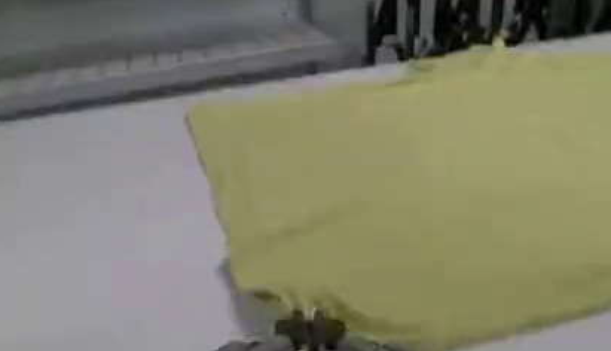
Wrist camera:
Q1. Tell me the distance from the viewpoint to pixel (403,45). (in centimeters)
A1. 129.9 centimeters.

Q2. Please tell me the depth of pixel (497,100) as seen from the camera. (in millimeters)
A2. 523 millimeters.

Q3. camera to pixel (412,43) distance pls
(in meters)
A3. 1.267 meters.

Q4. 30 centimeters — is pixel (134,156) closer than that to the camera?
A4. No.

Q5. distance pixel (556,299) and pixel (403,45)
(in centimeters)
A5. 112.2 centimeters.

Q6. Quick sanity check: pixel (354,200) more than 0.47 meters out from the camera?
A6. No.

